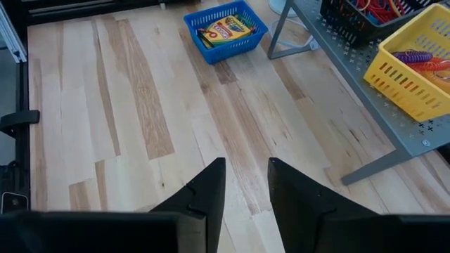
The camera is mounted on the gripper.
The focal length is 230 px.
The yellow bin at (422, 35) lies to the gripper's right.
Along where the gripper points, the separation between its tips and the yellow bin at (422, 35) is 0.268 m.
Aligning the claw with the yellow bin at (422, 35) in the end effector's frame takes 0.282 m right and 0.067 m up.
